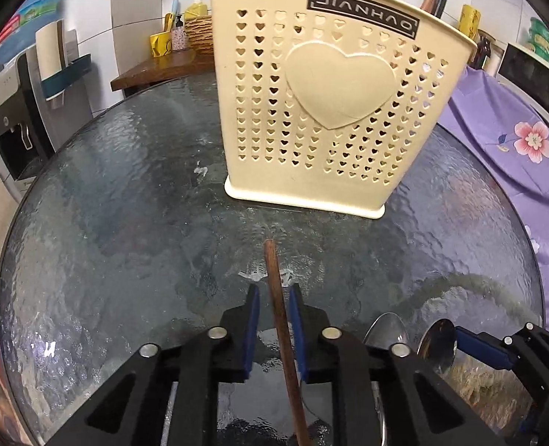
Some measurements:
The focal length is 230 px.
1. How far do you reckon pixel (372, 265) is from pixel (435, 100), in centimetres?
They're about 11.9 centimetres apart.
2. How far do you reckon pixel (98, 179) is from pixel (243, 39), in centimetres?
They're about 20.4 centimetres apart.
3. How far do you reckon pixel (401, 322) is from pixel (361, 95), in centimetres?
They're about 14.0 centimetres apart.
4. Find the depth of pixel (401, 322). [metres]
Roughly 0.123 metres.
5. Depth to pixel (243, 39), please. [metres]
0.083 metres.
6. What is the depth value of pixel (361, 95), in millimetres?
About 99 millimetres.
